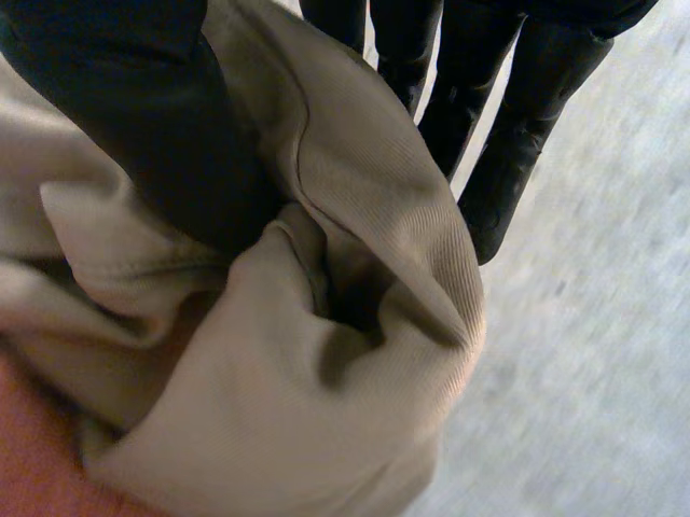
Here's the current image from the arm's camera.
the spot at pixel (537, 212) z distance from camera ... 47.2 centimeters
measured depth of the spot at pixel (541, 219) ... 47.1 centimeters
the spot at pixel (546, 460) depth value ... 45.4 centimeters
